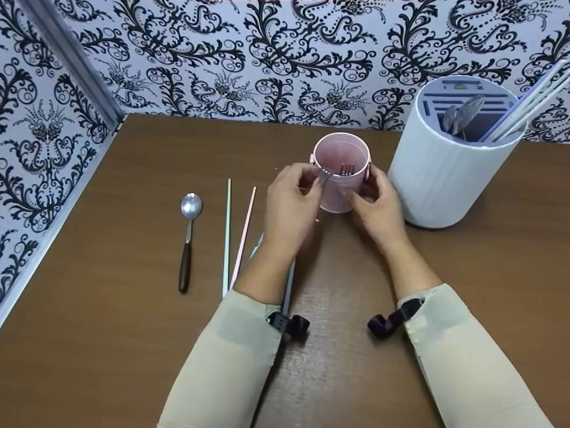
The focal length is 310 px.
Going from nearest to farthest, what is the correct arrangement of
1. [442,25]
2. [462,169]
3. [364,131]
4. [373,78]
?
1. [462,169]
2. [442,25]
3. [373,78]
4. [364,131]

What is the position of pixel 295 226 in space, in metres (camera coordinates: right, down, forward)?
(0.015, 0.017, 0.411)

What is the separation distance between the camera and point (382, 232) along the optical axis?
0.466 metres

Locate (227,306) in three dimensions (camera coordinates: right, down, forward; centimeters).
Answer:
(-7.1, 11.4, 39.2)

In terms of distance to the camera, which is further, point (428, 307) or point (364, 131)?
point (364, 131)

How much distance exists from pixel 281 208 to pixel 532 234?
452 millimetres

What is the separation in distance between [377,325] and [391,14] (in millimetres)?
466

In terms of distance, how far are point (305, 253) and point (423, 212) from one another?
212 mm

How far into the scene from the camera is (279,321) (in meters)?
0.403

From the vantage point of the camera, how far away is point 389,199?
481 mm

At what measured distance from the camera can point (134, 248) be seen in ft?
1.842

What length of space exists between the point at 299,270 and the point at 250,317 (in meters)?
0.166

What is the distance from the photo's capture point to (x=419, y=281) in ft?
1.419

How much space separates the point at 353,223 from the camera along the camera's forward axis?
0.559 meters

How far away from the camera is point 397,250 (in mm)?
454

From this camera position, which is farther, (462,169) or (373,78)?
(373,78)

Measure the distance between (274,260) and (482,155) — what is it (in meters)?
0.296

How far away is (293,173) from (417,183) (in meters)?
0.197

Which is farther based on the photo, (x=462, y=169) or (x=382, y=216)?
(x=382, y=216)

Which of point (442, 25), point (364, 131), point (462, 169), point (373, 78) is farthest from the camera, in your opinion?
point (364, 131)

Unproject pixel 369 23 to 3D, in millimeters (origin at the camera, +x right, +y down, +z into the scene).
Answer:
(135, -303, 482)

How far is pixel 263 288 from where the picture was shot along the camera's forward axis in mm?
393

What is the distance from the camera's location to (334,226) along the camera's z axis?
0.560m
